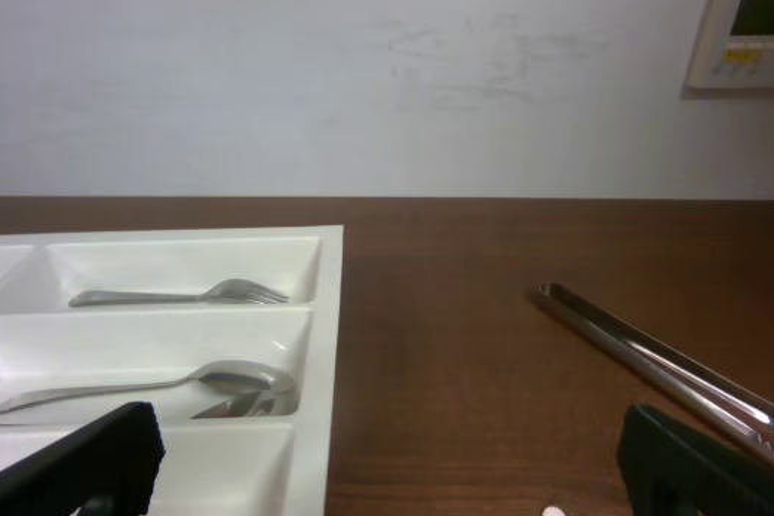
Is the spoon near 235,377 inside 6 inches of the manipulator's finger tips?

No.

What's the straight-line gap from fingertip to the fork?

13.9 inches.

I want to know the distance between the gripper fingertips and the tray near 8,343.

14.0 inches.

